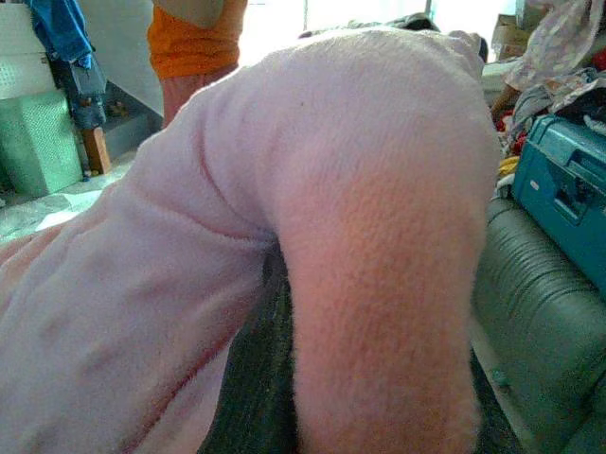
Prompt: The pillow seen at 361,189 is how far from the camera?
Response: 5.9 centimetres

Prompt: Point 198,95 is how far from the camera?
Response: 11.4 centimetres

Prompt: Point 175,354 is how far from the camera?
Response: 9.1 centimetres

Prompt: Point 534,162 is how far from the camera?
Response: 106.0 centimetres

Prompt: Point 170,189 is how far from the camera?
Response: 10.3 centimetres

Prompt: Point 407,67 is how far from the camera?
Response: 7.1 centimetres

